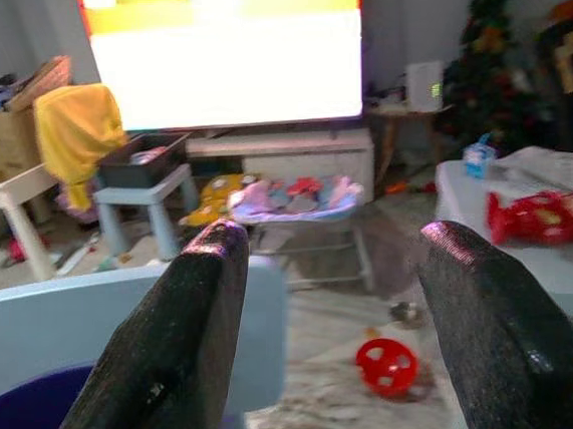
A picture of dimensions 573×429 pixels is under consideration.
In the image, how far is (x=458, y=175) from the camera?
93.0 cm

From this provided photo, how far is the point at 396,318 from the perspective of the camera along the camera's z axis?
46.11 inches

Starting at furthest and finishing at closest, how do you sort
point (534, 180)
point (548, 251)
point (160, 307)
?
point (534, 180) > point (548, 251) > point (160, 307)

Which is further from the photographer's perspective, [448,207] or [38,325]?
[448,207]

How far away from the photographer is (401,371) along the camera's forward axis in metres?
0.982

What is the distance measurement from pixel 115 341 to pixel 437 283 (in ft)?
0.215

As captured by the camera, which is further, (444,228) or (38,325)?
(38,325)

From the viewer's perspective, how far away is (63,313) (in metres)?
0.419

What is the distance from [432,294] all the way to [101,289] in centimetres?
39.1

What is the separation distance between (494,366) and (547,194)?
728 mm

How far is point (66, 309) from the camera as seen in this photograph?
1.371 feet

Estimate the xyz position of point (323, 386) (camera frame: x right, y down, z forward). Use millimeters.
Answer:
(91, 424, 1012)

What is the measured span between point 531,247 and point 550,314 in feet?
2.328

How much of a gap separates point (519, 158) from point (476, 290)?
3.365ft

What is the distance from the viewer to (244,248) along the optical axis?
0.318 ft

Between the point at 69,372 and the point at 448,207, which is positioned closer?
the point at 69,372

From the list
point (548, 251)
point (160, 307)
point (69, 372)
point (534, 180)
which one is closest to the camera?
point (160, 307)

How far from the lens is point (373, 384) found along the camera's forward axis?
3.185 feet

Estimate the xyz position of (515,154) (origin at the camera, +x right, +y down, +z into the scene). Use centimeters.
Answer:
(55.3, -14.5, 96.8)

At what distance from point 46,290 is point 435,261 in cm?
42.6

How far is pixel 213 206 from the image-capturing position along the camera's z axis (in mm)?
1563

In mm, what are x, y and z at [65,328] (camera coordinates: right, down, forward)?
(-226, 116, 424)

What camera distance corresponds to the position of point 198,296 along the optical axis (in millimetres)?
65
